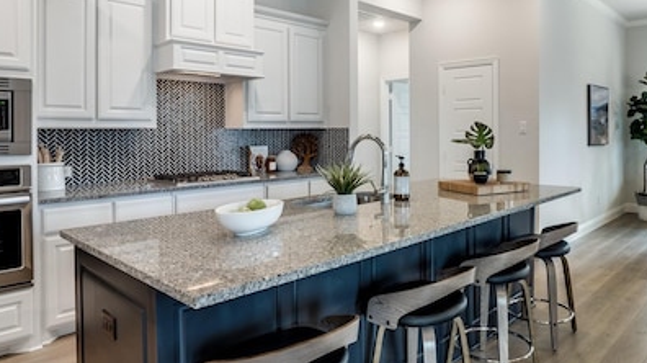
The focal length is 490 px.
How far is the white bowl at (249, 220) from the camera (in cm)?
189.4
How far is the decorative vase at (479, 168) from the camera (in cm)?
313.9
